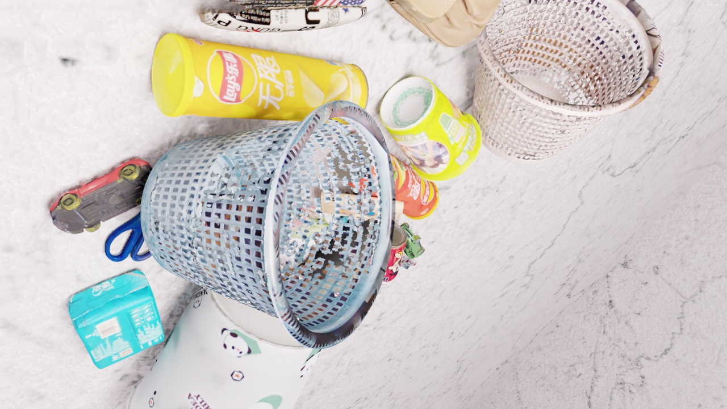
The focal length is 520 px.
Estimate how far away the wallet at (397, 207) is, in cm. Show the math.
Edge pixels: (321, 200), (403, 210)
Physical size across the view ≈ 11.9 cm
Size in pixels = √((403 − 321)² + (210 − 200)²) = 83 px
Depth = focal length × physical size ÷ size in pixels = 520 × 11.9 ÷ 83 = 74.6 cm
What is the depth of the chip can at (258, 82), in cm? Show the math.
Edge pixels: (150, 71), (365, 108)
Physical size across the view ≈ 21.8 cm
Size in pixels = √((365 − 150)² + (108 − 71)²) = 218 px
Depth = focal length × physical size ÷ size in pixels = 520 × 21.8 ÷ 218 = 52.0 cm
